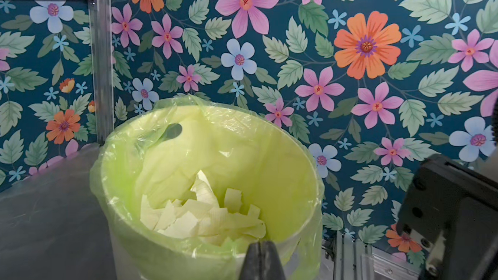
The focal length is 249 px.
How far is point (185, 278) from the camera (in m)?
0.212
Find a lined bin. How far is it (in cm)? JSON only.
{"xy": [283, 160], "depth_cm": 39.3}
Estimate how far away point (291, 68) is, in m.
0.535
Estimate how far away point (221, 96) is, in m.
0.612
